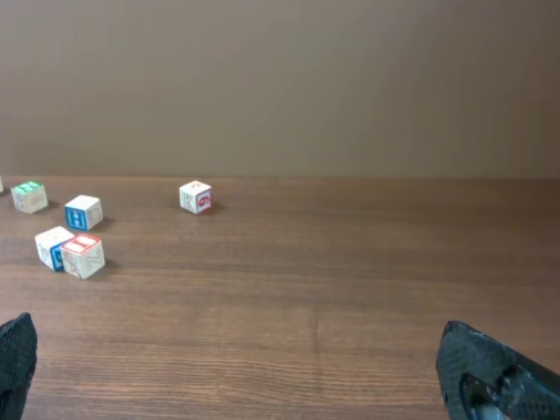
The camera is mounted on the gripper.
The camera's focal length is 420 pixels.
Input: How far past the fingertips, in the pointing direction, is the red-faced cube near 194,193, in centimetres? Just the number.
Output: 40.1
Input: Left/right offset of the red-faced cube near 194,193 with respect to the end effector, in centimetres? Just the number. Positive means right.
Output: -5.7
